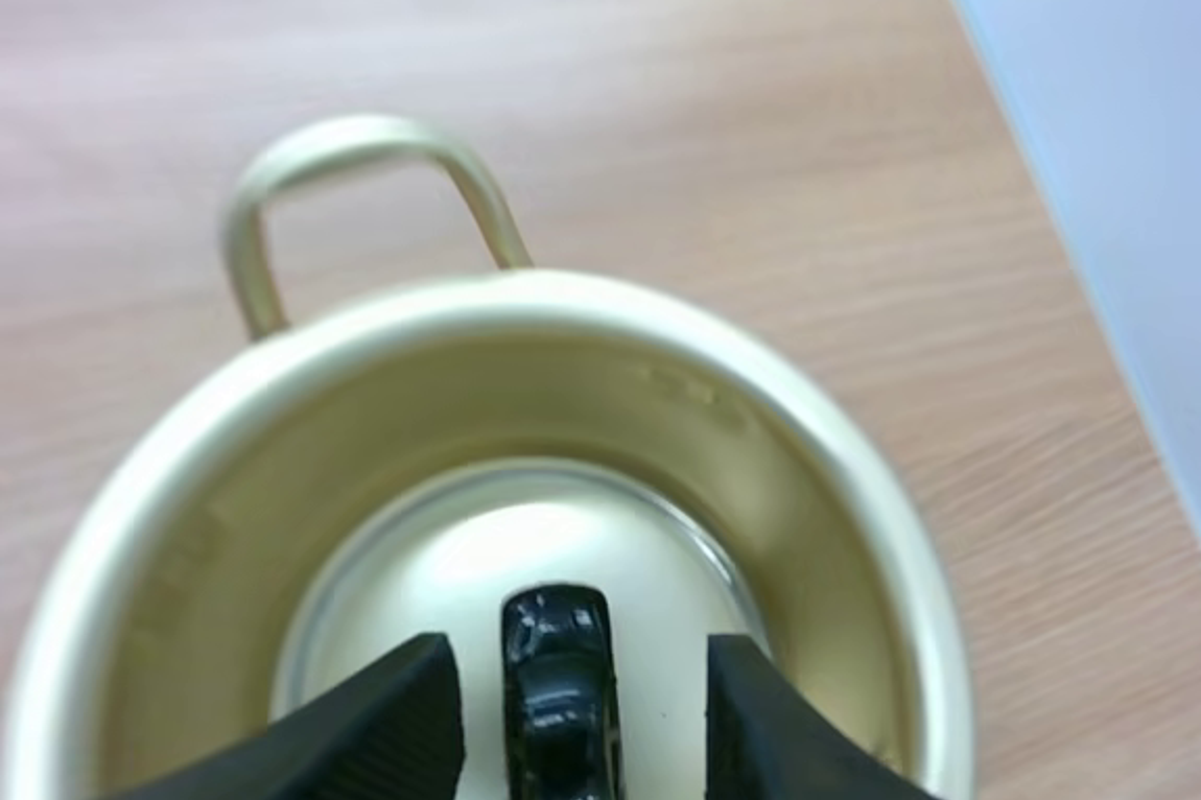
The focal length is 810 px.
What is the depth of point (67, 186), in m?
0.231
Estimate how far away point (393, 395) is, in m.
0.175
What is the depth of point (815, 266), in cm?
25.9
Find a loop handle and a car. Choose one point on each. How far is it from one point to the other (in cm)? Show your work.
Loop handle: pixel (356, 140), depth ~ 24.7 cm
Car: pixel (558, 727), depth ~ 16.5 cm
Offset across the image ~ 16.8 cm
Depth offset = 24.7 - 16.5 = 8.2 cm
Straight-line distance = sqrt(offset across the image**2 + depth offset**2) = sqrt(16.8**2 + 8.2**2) = 18.7 cm
